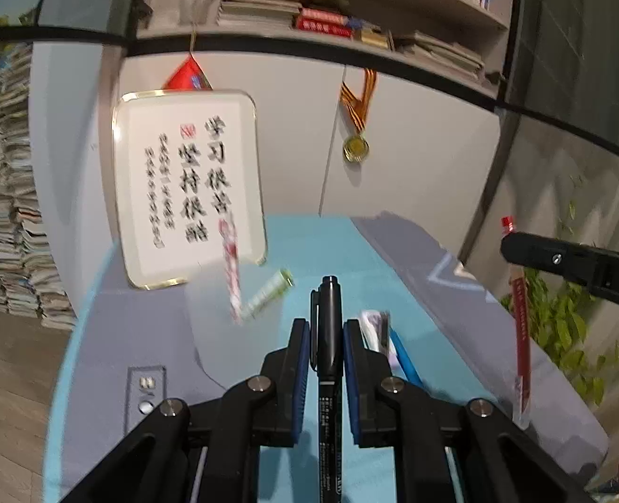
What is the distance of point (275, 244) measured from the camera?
0.439 meters

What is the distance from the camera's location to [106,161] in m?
0.513

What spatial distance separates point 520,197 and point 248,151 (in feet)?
2.756

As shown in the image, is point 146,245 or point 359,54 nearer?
point 146,245

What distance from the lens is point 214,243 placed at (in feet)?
1.148

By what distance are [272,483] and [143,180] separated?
0.330m

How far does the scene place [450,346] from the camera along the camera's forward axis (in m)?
0.300

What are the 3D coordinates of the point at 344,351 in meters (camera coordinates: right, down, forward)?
(0.013, 0.038, 0.105)

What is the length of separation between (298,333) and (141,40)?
709 millimetres

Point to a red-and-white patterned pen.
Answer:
(229, 272)

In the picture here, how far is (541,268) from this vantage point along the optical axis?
4.61 inches

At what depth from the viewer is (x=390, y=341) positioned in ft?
0.925

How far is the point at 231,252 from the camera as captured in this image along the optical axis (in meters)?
0.224

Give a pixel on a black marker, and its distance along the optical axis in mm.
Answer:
[328, 372], 106 mm

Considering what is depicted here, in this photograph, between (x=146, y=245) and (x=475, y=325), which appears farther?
(x=475, y=325)

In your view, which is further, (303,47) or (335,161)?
(335,161)

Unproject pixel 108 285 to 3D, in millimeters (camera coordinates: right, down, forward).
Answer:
(-255, 41, 300)

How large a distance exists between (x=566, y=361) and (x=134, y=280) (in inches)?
34.55

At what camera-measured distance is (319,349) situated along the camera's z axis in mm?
113
